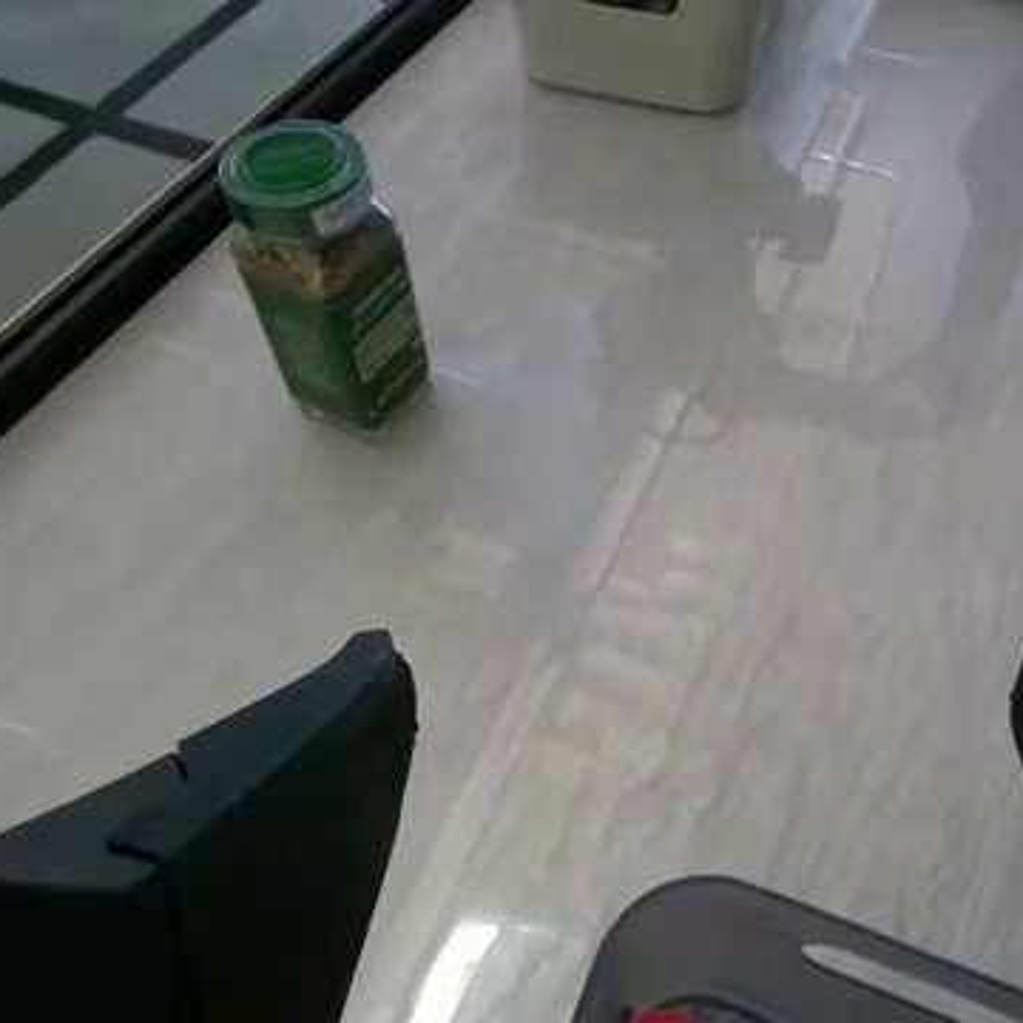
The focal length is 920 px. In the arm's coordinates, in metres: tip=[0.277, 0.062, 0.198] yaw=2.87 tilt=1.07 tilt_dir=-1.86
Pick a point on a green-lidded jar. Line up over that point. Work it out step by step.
Green-lidded jar: at (319, 245)
Going straight down, the gripper lands at: (659, 971)
Error right in the picture ≈ -0.108 m
Error up in the picture ≈ 0.205 m
Picture right, in the arm's axes = (cos(yaw), sin(yaw)) = (cos(2.87), sin(2.87)) = (-0.963, 0.268)
Picture up, in the arm's axes = (-sin(yaw), cos(yaw)) = (-0.268, -0.963)
Move = error right * picture right + error up * picture up = -0.108 * (-0.963, 0.268) + 0.205 * (-0.268, -0.963) = (0.049, -0.226) m
New position = tip + move = (0.277, 0.062) + (0.049, -0.226) = (0.326, -0.164) m
Distance to move = sqrt(0.049^2 + (-0.226)^2) = 0.231 m
Lined up already (within 0.02 m)? 0.231 >= 0.02, so no
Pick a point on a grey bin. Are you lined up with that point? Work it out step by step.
Grey bin: at (649, 52)
Going straight down, the gripper lands at: (659, 971)
Error right in the picture ≈ 0.002 m
Error up in the picture ≈ 0.425 m
Picture right, in the arm's axes = (cos(yaw), sin(yaw)) = (cos(2.87), sin(2.87)) = (-0.963, 0.268)
Picture up, in the arm's axes = (-sin(yaw), cos(yaw)) = (-0.268, -0.963)
Move = error right * picture right + error up * picture up = 0.002 * (-0.963, 0.268) + 0.425 * (-0.268, -0.963) = (-0.116, -0.409) m
New position = tip + move = (0.277, 0.062) + (-0.116, -0.409) = (0.161, -0.347) m
Distance to move = sqrt((-0.116)^2 + (-0.409)^2) = 0.425 m
Lined up (within 0.02 m)? 0.425 >= 0.02, so no
